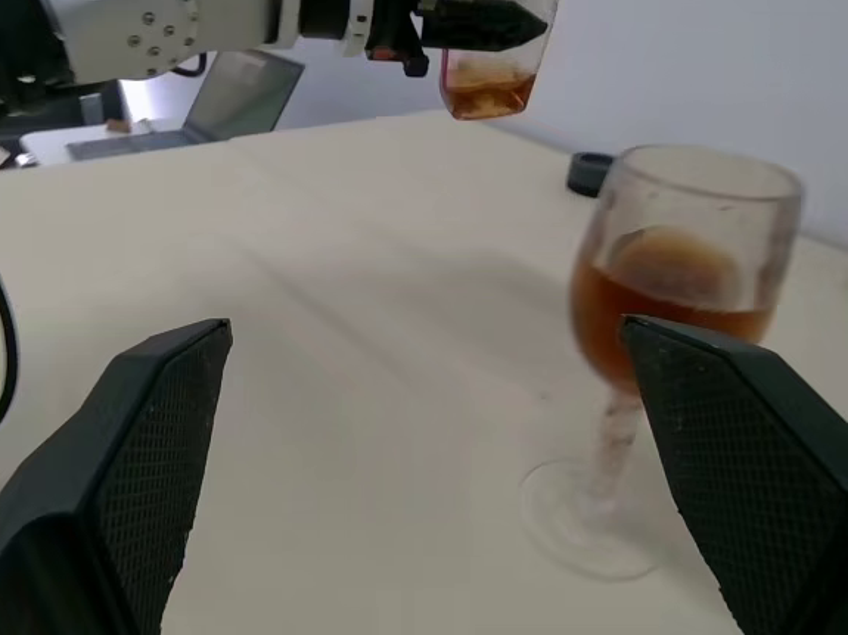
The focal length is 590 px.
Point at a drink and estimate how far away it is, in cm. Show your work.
Position in the image: (482, 90)
Endpoints: (444, 89), (531, 89)
Apparent size = 531 - 444 = 87 px
Physical size ≈ 5.6 cm
Depth = focal length × physical size / apparent size = 590 × 5.6 / 87 = 38.0 cm
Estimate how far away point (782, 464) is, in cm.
6.5
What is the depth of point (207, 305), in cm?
41.2
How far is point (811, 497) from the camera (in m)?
0.061
